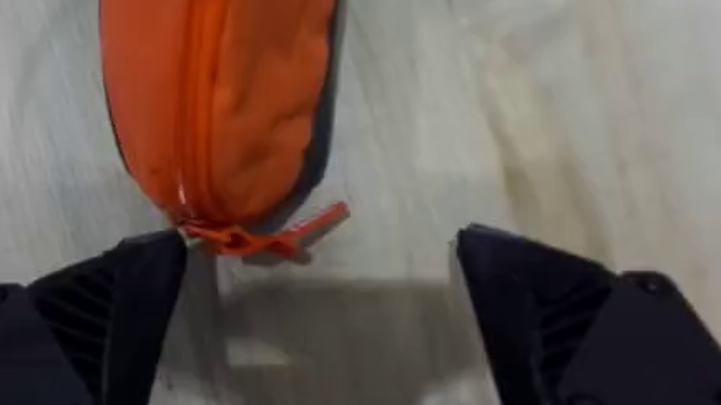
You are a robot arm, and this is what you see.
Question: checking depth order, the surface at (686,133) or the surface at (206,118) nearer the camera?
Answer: surface at (206,118)

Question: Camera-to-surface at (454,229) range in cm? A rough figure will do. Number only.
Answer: 25

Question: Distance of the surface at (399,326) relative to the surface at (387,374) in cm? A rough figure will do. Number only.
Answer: 2

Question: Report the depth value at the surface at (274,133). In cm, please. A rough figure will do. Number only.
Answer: 19

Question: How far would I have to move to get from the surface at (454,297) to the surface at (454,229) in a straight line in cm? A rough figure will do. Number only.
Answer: 3

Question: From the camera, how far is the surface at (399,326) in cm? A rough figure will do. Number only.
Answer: 24

